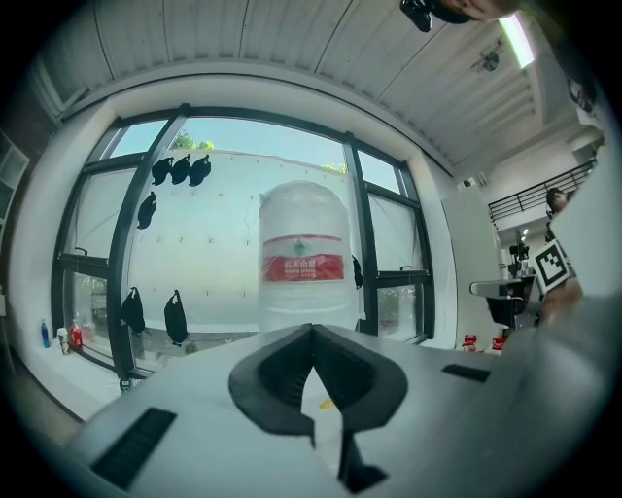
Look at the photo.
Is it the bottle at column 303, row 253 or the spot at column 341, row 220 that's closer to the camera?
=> bottle at column 303, row 253
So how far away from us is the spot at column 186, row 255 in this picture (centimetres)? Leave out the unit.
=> 75.2
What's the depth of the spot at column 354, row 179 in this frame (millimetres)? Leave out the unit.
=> 1239
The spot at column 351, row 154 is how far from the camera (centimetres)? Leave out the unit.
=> 129.1
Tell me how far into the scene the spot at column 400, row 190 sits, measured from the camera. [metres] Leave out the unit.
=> 1.621
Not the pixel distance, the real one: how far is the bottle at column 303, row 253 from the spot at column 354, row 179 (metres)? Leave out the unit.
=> 1.208
